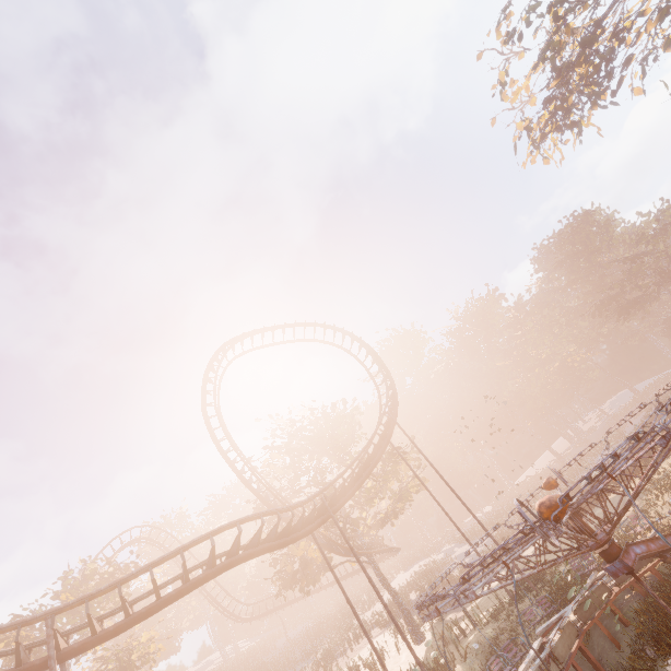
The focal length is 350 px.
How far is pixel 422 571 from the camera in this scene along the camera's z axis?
1688 inches

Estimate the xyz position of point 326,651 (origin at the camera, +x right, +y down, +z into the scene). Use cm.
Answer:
(-86, 3074, 3360)

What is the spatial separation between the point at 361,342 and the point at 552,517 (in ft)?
68.8

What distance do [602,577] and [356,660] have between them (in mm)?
24272

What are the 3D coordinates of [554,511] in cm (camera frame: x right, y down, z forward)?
(378, 305, 598)

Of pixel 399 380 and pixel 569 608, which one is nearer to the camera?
pixel 569 608

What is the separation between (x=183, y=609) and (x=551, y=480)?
6951 cm

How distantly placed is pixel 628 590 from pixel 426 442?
191 feet

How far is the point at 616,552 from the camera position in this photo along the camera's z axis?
8.80 metres

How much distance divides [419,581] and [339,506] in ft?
94.2

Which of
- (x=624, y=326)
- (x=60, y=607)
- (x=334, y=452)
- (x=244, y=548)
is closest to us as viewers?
(x=60, y=607)

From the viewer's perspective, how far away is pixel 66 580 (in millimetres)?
25191

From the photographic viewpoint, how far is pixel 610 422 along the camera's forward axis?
72.8m

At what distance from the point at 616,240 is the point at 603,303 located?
10327mm

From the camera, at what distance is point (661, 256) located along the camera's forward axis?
46.3m

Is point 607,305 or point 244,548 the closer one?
point 244,548

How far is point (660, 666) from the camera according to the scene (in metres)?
8.08

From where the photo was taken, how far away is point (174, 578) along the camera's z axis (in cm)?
1288

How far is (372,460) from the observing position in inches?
855

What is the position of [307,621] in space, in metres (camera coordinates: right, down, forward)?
(-4.62, 48.22, 58.40)

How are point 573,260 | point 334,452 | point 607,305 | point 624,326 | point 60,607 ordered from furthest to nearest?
point 624,326
point 573,260
point 607,305
point 334,452
point 60,607

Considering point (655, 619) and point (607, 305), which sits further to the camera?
point (607, 305)

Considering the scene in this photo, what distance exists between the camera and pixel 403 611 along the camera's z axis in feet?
85.2
